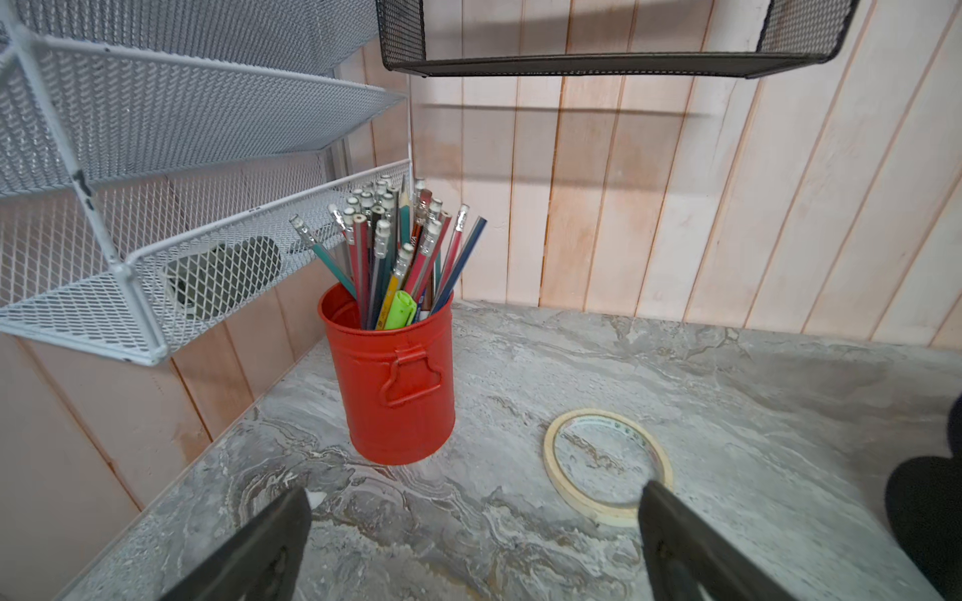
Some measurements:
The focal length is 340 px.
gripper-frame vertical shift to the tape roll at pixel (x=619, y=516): 12cm down
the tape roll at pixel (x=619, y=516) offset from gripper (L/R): 10cm right
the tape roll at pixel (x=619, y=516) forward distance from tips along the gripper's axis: 8cm
